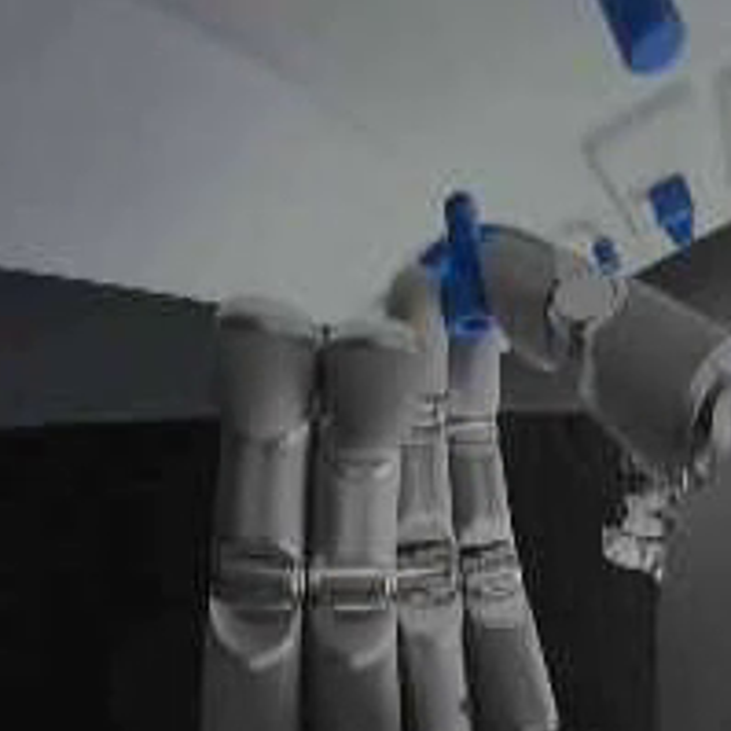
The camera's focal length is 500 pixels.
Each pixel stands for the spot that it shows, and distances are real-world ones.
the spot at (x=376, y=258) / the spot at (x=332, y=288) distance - 0.027 m.
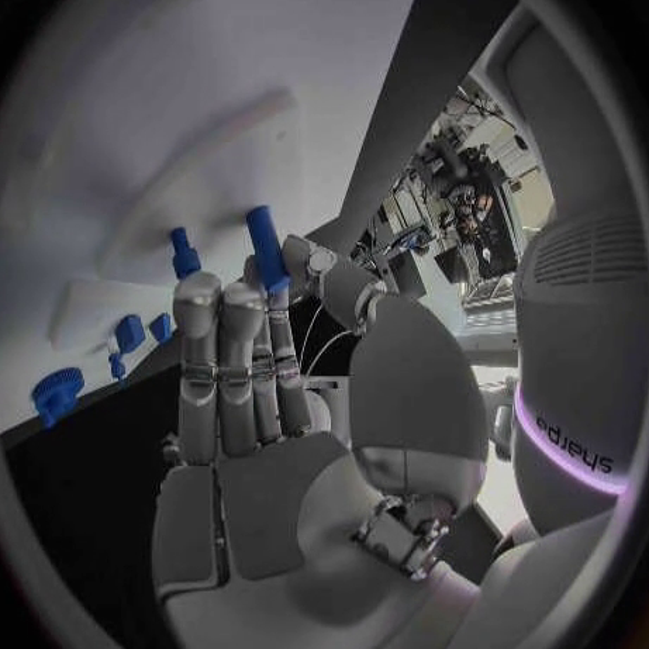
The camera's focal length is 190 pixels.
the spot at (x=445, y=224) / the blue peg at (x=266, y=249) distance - 2.415 m.
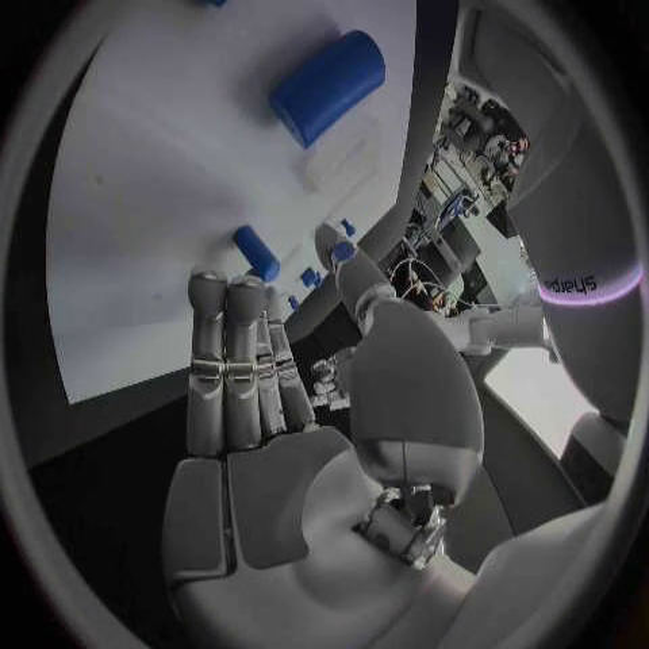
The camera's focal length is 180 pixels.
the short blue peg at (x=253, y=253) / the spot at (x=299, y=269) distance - 0.150 m.
